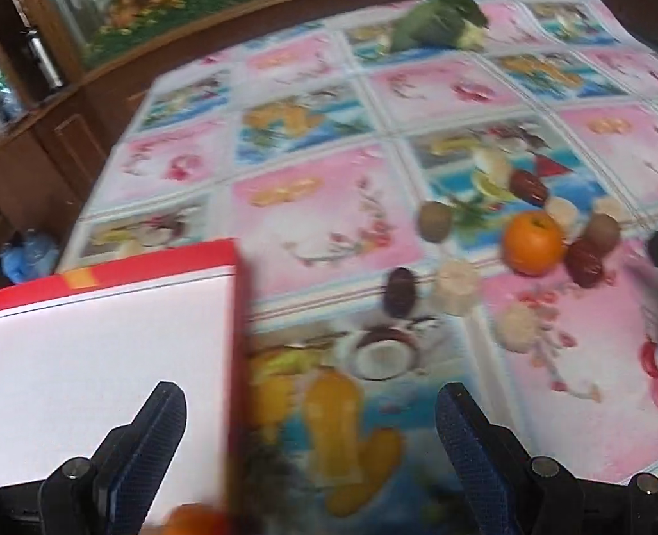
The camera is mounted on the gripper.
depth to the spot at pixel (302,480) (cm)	15.5
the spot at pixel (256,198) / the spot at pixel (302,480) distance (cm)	20.6
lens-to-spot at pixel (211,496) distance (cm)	15.1
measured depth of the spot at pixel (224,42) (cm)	108.9
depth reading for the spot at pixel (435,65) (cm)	38.9
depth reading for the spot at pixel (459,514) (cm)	13.0
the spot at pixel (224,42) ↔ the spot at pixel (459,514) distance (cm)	132.0
